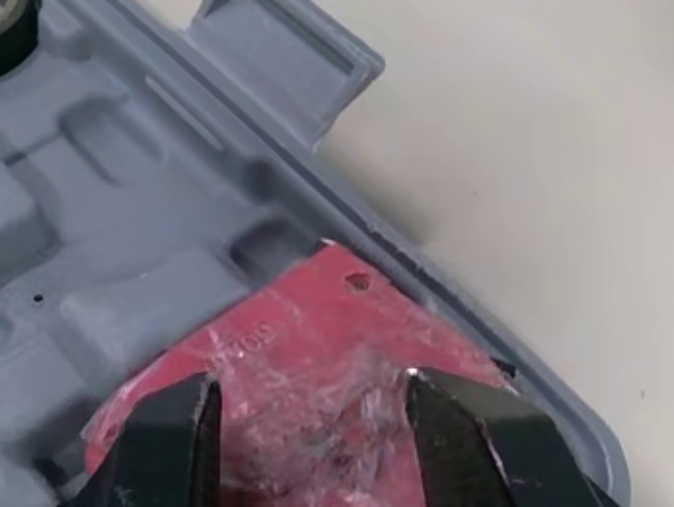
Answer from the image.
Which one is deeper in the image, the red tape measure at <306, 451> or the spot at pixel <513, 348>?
the spot at pixel <513, 348>
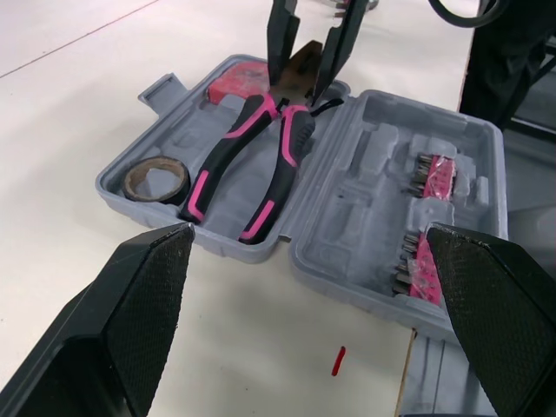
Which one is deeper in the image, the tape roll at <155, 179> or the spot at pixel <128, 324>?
the tape roll at <155, 179>
